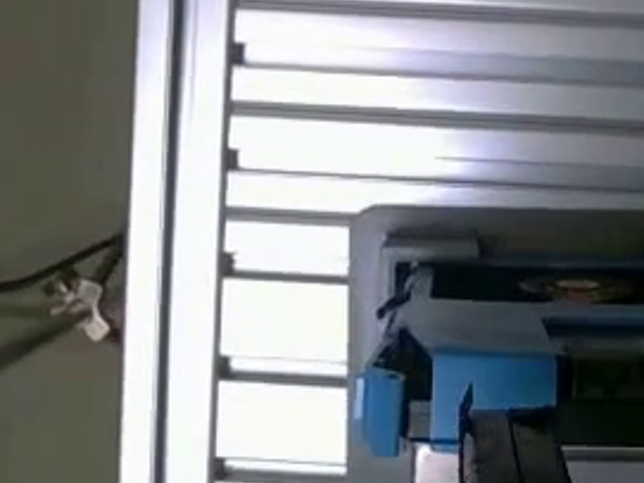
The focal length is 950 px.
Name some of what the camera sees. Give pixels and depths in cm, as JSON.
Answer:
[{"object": "disk", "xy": [626, 346], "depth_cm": 20.7}]

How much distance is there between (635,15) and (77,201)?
0.967 metres

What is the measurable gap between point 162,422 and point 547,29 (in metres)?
0.208

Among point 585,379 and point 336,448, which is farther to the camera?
point 336,448

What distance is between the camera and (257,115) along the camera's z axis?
0.357 meters

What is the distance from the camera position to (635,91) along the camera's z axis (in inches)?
13.18

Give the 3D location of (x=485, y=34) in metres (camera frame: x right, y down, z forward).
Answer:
(0.061, -0.077, 0.341)

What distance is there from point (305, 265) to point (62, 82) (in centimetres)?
91.0

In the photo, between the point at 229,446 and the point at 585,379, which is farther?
the point at 229,446

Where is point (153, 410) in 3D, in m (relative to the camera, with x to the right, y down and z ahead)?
(-0.063, 0.063, 0.373)

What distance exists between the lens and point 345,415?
35.9 centimetres

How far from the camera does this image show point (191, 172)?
1.184 ft

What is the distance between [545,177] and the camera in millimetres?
343

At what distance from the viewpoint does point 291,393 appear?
366mm

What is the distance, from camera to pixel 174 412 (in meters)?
0.373

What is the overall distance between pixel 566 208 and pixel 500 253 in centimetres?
3.2

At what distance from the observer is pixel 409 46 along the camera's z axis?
346 millimetres

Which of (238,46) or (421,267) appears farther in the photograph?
(238,46)
